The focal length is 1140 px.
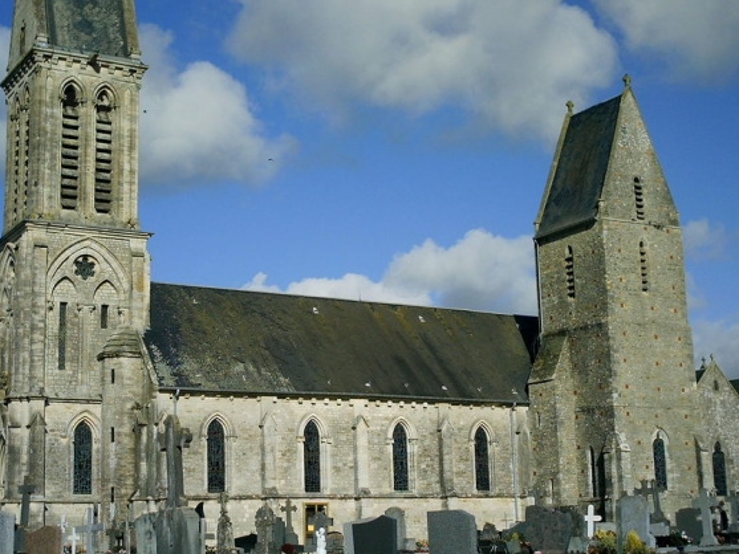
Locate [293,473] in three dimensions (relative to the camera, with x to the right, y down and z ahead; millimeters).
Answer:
(-2743, 7140, 41261)

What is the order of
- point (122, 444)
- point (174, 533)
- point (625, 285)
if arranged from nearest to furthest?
point (174, 533) → point (122, 444) → point (625, 285)

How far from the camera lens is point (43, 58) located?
41.9m

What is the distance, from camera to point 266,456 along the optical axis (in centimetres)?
4038

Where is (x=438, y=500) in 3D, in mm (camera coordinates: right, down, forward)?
(2653, 8604, 43958)

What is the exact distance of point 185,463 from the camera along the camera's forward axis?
128 ft

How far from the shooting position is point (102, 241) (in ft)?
136

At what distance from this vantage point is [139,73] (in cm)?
4391

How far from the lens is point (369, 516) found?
137 feet

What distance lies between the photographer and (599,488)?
44036 millimetres

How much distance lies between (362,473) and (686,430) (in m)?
13.4

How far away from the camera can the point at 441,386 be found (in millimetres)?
45691

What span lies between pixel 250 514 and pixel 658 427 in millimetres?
16552

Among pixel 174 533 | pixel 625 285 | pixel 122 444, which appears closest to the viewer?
pixel 174 533

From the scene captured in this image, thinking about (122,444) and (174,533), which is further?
(122,444)

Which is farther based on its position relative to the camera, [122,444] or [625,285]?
[625,285]

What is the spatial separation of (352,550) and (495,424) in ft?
94.8

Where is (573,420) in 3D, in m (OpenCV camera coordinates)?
(8.21, 5.78, 45.92)

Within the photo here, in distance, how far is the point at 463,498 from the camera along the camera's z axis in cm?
4435

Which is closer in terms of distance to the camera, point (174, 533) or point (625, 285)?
point (174, 533)

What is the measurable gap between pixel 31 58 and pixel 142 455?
1553 cm

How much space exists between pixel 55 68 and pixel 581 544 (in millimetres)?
27417

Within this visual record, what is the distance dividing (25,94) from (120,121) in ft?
12.4
